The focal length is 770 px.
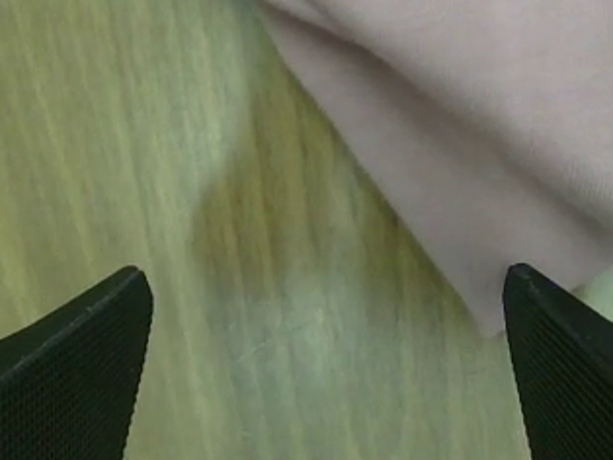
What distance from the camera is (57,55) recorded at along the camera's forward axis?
0.166m

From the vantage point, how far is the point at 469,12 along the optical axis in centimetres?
12.1

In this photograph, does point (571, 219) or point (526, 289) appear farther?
point (571, 219)

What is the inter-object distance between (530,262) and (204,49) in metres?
0.082

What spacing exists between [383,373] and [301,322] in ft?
0.072

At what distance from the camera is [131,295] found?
0.460 feet

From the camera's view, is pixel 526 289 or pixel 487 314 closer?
pixel 526 289

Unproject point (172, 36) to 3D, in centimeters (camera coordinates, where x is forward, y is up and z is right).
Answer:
(16.0, 4.1, -2.8)

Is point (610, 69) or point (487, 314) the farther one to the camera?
point (487, 314)

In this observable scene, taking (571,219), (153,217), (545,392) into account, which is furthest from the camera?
(153,217)

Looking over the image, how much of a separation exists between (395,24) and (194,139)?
6.1 centimetres

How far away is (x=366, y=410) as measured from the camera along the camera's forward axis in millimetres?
179

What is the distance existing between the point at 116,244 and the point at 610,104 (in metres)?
0.111

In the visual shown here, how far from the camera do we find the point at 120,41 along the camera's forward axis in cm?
16.2

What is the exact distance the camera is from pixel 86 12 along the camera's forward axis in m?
0.162

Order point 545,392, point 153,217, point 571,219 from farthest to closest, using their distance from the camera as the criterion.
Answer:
point 153,217 → point 571,219 → point 545,392

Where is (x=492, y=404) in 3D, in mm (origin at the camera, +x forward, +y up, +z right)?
(173, -39, 42)

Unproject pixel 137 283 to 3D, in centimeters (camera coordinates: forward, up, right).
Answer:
(14.5, -1.0, -3.1)

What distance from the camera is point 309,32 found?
15.1 cm

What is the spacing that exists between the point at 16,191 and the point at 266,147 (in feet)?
0.196

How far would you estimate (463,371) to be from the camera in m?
0.172

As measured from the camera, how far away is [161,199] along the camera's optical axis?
172 millimetres

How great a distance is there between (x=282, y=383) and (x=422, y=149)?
65 millimetres
